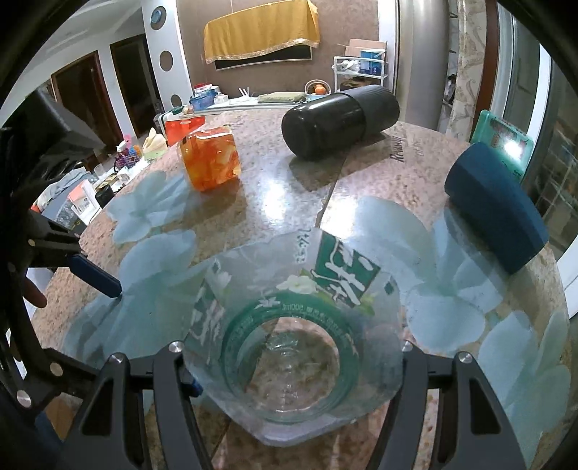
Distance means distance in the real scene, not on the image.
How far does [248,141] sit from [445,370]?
1.151 ft

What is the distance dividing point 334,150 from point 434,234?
0.15 meters

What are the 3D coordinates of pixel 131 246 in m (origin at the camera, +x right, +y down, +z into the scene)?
(-0.170, 0.001, 0.192)

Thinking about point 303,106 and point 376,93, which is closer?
point 303,106

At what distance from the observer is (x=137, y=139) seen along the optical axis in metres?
2.84

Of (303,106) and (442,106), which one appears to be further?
(442,106)

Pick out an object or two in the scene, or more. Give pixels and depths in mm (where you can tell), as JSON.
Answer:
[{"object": "teal box", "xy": [506, 141]}, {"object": "black flask", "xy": [340, 119], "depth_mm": 220}, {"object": "dark blue cup", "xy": [495, 206]}, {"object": "orange cup", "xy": [211, 159], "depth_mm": 195}, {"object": "green printed label", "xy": [293, 325], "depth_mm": 133}]

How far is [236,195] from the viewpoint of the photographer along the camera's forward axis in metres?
0.22

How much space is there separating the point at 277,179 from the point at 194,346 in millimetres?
196

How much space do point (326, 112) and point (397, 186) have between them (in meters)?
0.11

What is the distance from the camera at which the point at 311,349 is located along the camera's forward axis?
0.12 meters

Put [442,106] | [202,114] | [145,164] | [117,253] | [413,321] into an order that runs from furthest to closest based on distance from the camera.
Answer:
[202,114] → [442,106] → [145,164] → [117,253] → [413,321]

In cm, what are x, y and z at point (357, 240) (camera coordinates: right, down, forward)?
(5.3, -0.4, 17.2)

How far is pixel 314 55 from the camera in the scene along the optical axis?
1.30m

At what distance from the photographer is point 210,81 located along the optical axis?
1808 mm

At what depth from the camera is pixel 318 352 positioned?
4.77 inches

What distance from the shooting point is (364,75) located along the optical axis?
102.6 centimetres

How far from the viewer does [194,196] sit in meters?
0.23
